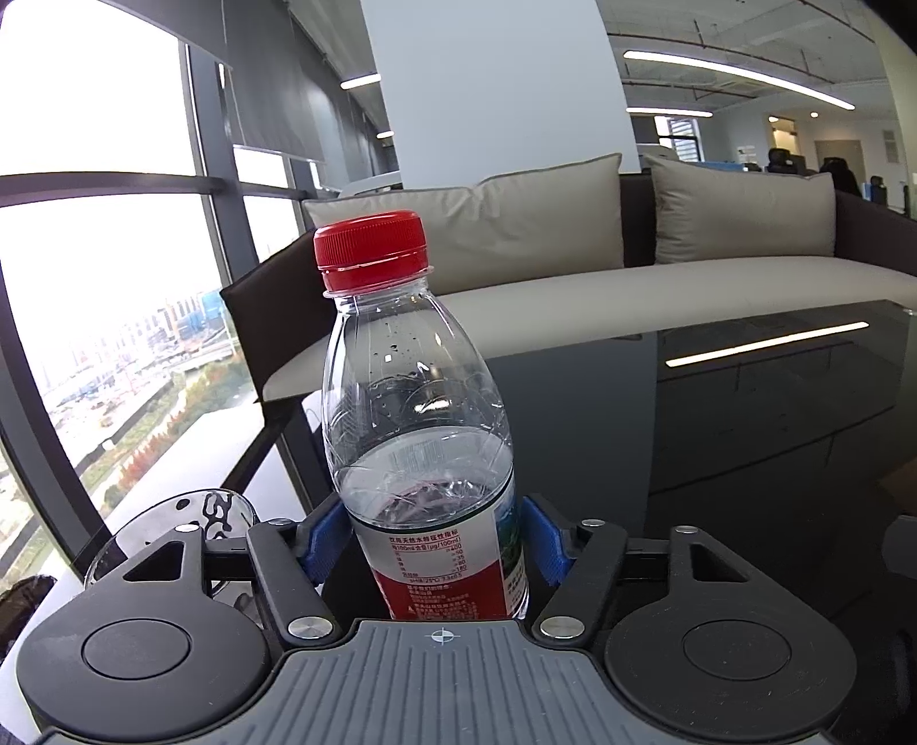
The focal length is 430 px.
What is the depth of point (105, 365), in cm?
104.9
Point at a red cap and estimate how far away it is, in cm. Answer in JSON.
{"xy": [371, 247], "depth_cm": 10.2}
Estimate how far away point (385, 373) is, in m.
0.11
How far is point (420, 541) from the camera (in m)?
0.12
